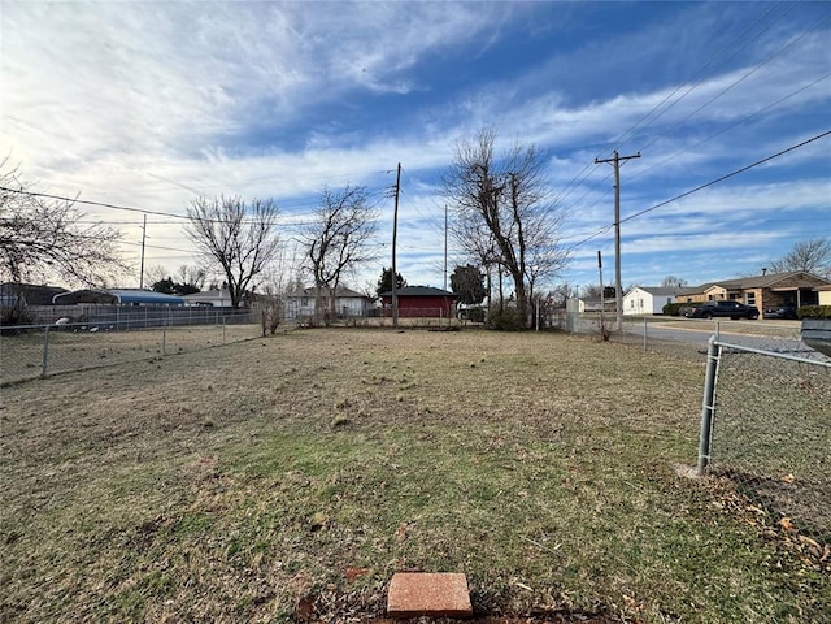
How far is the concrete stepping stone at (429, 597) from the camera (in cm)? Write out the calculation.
Edge pixels: (386, 594), (469, 595)
True span: about 37.8 cm
Apparent span = sqrt((469 - 386)^2 + (595 - 594)^2) = 83 px
Focal length: about 410 px
Depth = focal length * true span / apparent span = 410 * 37.8 / 83 = 186.7 cm
